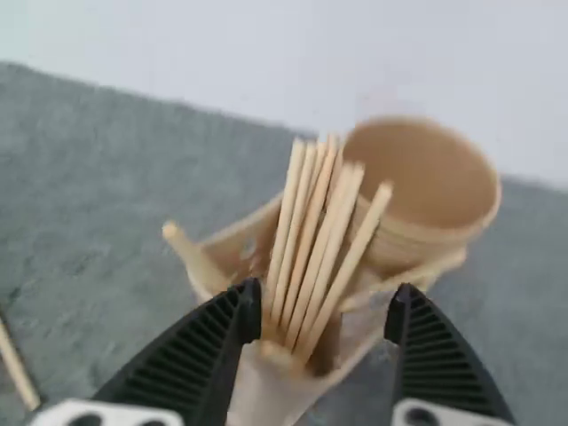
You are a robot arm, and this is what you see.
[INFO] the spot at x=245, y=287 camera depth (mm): 122
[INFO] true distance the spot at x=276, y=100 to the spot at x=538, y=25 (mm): 257
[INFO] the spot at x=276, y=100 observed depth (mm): 447
